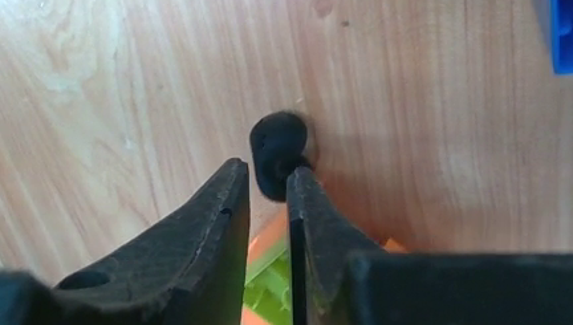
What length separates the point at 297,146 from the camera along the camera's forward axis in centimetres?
16.8

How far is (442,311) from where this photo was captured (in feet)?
0.109

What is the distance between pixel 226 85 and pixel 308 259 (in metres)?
0.094

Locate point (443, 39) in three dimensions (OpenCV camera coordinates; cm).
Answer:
(4.1, -3.2, 14.5)

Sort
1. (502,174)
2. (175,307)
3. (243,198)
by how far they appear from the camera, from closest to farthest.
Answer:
1. (175,307)
2. (243,198)
3. (502,174)

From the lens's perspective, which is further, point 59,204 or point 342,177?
point 59,204

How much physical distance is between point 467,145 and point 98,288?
0.383ft

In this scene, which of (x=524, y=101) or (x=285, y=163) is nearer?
(x=524, y=101)

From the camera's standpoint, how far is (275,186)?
0.175 meters

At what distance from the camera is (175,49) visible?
0.550 ft

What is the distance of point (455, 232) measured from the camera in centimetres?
17.7

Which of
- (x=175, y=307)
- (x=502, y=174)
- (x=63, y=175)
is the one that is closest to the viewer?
(x=175, y=307)

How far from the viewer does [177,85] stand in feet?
0.572

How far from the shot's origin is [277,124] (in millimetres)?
167

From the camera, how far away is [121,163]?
198 millimetres

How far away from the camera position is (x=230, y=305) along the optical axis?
0.387 feet

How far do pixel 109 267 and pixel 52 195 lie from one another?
145 millimetres

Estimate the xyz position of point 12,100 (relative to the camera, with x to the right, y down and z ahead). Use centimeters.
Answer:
(-9.5, -2.2, 19.5)

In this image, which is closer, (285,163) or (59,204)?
(285,163)

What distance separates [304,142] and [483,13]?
0.062 meters

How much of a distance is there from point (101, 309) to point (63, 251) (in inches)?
8.04

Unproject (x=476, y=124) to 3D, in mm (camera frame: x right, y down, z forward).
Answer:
(52, -11, 156)

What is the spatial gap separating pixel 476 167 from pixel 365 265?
13.7 centimetres
